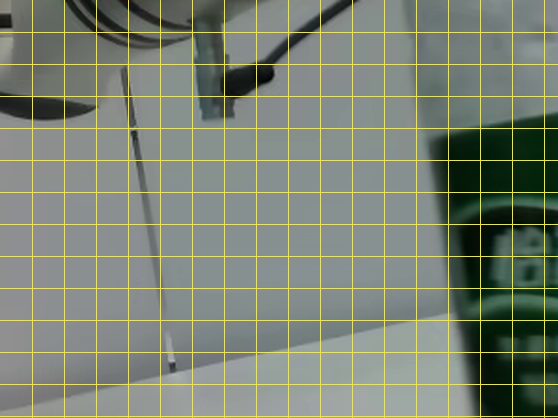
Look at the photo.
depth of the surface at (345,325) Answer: 84.5 cm
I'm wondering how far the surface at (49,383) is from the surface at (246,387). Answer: 15.5 cm
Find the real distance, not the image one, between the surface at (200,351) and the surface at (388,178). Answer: 18.6 cm
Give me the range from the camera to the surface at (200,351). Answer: 83.3 cm
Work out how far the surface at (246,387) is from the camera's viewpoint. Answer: 74.0 cm
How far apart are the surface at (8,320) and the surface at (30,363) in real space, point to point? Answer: 3.4 cm
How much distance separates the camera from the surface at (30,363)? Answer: 80.6 cm
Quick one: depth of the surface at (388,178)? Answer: 83.0 cm
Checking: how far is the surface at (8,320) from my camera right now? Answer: 80.0 cm
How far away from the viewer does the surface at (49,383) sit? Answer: 81.1 cm
